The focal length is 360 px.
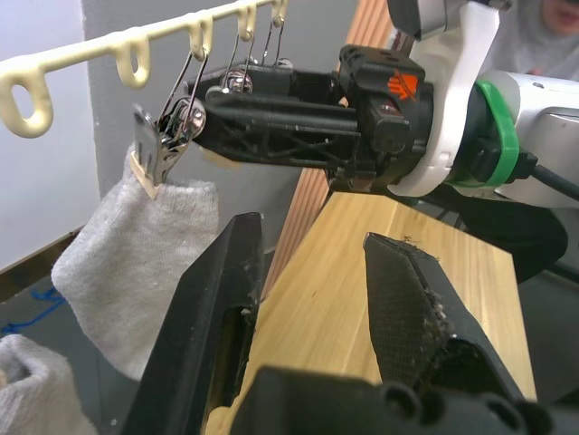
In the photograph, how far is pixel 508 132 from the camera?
0.457ft

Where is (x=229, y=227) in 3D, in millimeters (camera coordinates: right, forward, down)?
(-14, 87, 3)

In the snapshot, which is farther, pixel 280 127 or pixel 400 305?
pixel 280 127

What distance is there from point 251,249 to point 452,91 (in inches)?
3.96

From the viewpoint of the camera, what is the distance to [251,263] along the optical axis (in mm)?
74

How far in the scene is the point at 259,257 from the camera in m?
0.08

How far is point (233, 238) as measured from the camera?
0.267 feet

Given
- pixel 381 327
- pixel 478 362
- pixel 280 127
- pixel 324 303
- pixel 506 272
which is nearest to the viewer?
pixel 478 362

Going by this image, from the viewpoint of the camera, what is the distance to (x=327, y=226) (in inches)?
19.27

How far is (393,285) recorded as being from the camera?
0.269ft

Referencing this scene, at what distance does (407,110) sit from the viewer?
0.13 m

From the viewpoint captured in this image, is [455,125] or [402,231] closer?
[455,125]

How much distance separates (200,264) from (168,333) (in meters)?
0.02

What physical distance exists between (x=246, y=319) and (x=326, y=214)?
45.1 cm

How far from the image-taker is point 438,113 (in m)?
0.13

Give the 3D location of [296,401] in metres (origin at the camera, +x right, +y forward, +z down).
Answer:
(0.001, 0.045, 0.024)

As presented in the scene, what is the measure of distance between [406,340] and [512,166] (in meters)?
0.10

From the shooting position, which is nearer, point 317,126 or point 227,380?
point 227,380

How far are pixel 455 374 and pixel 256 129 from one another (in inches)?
3.55

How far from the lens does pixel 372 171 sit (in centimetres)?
14.0

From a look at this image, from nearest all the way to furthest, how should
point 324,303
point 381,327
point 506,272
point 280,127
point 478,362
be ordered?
point 478,362, point 381,327, point 280,127, point 324,303, point 506,272

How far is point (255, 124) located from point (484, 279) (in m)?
0.48

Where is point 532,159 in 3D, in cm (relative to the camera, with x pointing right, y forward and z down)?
(9.9, 14.2, -2.3)
